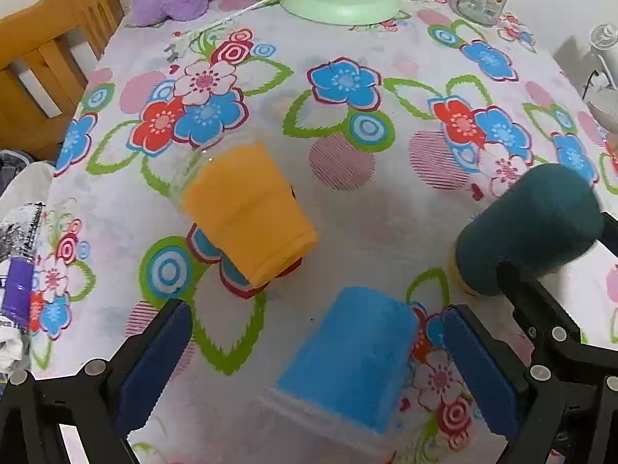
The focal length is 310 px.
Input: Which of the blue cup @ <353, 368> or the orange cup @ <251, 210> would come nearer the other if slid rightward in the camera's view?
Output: The orange cup
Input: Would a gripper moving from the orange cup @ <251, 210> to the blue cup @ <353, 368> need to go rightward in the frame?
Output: Yes
